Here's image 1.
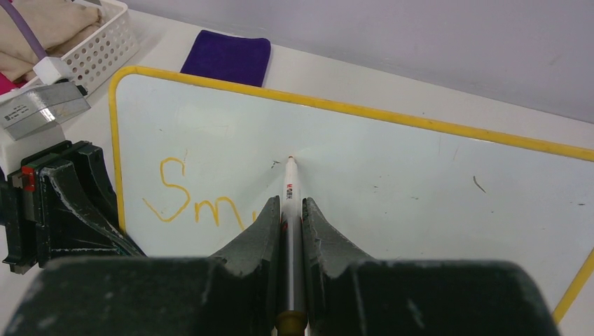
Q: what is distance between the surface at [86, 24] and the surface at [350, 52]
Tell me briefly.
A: About 46.9 cm, straight-line.
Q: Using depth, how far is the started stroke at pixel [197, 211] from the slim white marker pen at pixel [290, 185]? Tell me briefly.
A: Around 12.0 cm, point to point.
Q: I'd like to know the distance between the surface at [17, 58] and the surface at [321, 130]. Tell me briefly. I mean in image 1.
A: It's about 50.4 cm.
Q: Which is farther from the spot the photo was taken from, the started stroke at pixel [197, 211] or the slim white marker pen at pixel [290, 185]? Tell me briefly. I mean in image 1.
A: I'd go with the started stroke.
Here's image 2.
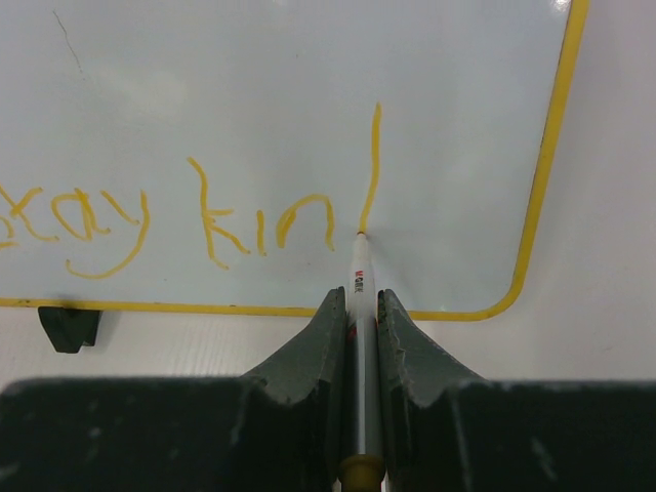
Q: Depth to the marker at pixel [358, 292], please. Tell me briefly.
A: I'd say 14.4 cm.
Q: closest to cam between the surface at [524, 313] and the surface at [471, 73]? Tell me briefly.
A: That's the surface at [471, 73].
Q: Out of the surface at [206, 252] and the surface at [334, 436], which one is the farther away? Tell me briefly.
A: The more distant is the surface at [206, 252].
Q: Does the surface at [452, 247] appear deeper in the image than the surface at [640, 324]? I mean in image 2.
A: No.
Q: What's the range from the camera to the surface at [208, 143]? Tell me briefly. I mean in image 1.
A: The depth is 23.1 cm.
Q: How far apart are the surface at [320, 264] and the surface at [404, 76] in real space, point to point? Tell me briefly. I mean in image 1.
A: Roughly 59.6 cm.
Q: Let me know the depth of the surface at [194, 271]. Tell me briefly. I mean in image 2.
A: Around 24.5 cm.
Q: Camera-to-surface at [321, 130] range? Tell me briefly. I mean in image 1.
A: Its depth is about 21.1 cm.
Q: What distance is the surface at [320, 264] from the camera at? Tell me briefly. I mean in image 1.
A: Around 7.2 cm.
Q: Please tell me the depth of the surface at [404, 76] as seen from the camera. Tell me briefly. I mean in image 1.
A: Around 59.1 cm.
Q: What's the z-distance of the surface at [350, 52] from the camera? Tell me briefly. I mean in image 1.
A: 58.8 cm from the camera.
